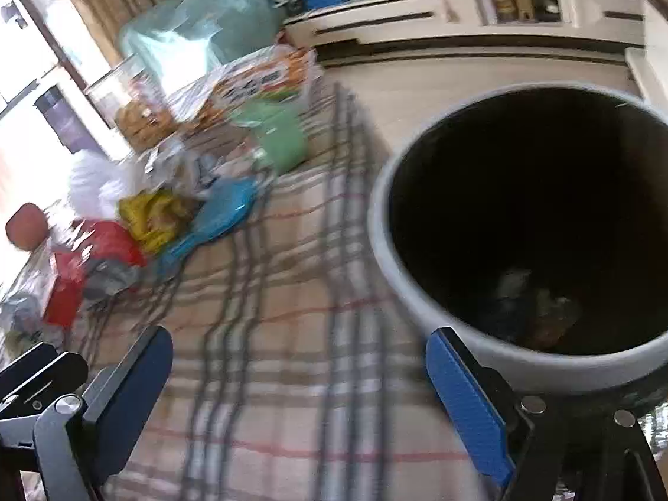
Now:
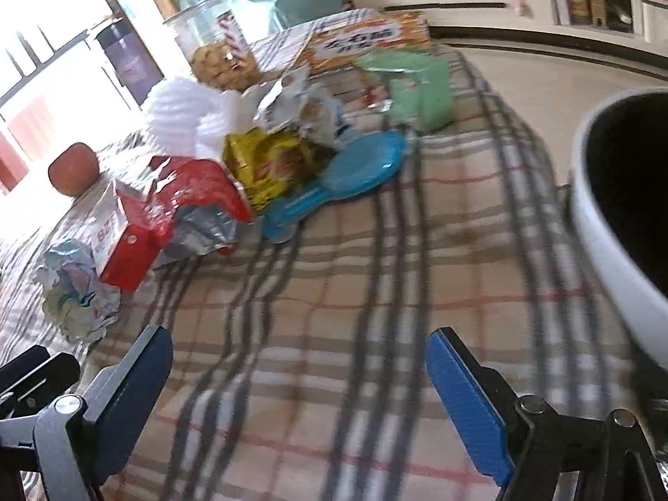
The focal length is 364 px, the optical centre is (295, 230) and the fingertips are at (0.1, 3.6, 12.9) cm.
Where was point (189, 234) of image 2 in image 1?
[104, 279]
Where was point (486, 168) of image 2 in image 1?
[315, 201]
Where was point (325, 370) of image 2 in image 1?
[186, 373]
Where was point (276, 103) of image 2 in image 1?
[154, 168]
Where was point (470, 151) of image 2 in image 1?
[308, 186]
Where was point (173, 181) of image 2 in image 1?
[86, 239]
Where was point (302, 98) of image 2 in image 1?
[173, 161]
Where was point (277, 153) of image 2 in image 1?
[158, 209]
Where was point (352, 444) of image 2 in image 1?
[202, 427]
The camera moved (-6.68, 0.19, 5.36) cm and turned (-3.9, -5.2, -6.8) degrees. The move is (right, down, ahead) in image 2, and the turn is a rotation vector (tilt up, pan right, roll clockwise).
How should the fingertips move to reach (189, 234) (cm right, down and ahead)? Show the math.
In image 1: (104, 279)
Lens distortion: too large to triangulate
Estimated depth ≈ 22.5 cm
Right of the camera ≈ -6.7 cm
Down from the camera ≈ 0.2 cm
From the fingertips = (right, down, depth) - fingertips = (-6.7, 0.2, 22.5) - (0.1, 3.6, 12.9) = (-6.8, -3.4, 9.6) cm
Between the fingers? no
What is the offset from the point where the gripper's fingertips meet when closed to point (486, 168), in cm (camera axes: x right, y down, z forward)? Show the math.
In image 1: (315, 201)
Lens distortion: too large to triangulate
Estimated depth ≈ 17.6 cm
Right of the camera ≈ 10.4 cm
Down from the camera ≈ -3.4 cm
From the fingertips = (right, down, depth) - fingertips = (10.4, -3.4, 17.6) - (0.1, 3.6, 12.9) = (10.3, -7.0, 4.7) cm
Between the fingers? no
